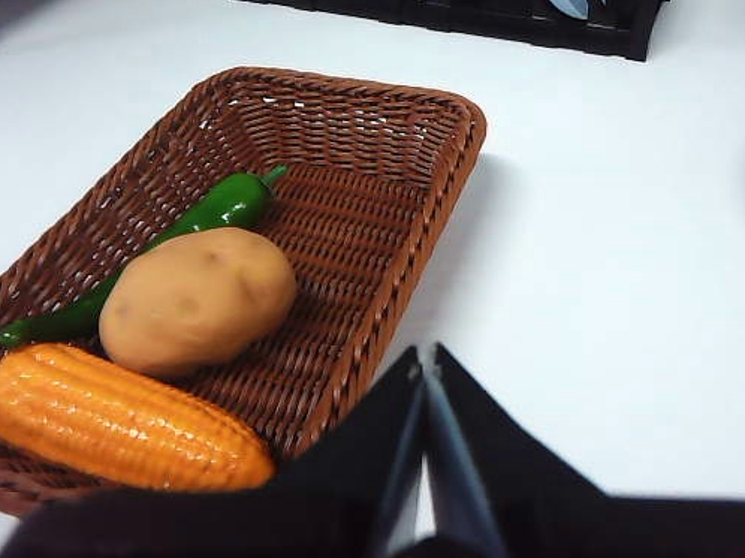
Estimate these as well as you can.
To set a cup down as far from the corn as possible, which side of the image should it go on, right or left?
Right
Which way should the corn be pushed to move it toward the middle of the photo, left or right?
Right
